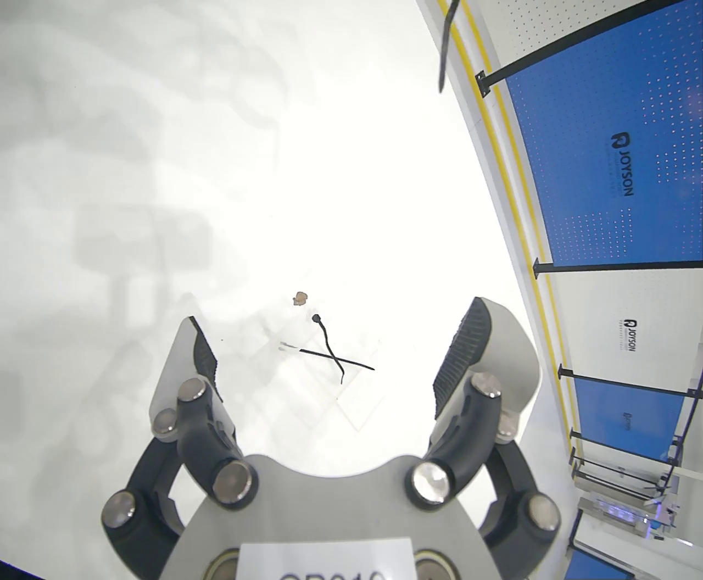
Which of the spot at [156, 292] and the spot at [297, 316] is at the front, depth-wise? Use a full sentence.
The spot at [156, 292] and the spot at [297, 316] differ in depth, and the closer of them is the spot at [156, 292].
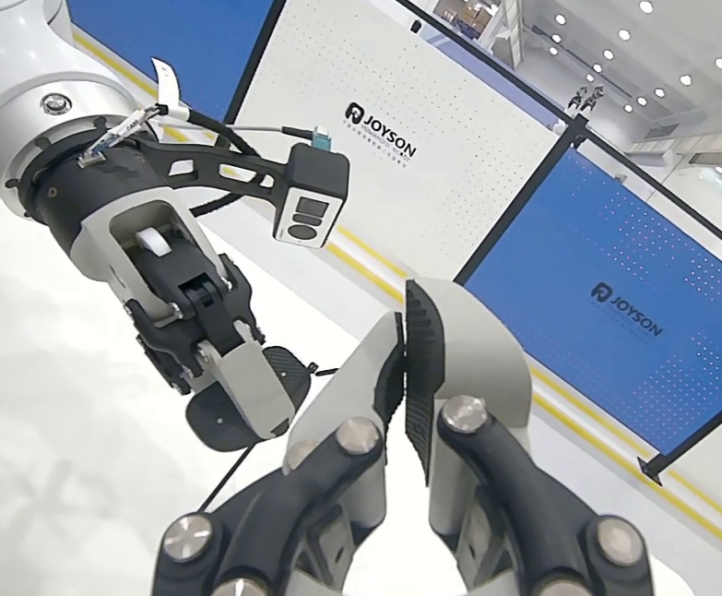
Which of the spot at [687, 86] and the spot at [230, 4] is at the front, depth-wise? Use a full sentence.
The spot at [687, 86] and the spot at [230, 4] differ in depth, and the closer of them is the spot at [230, 4].
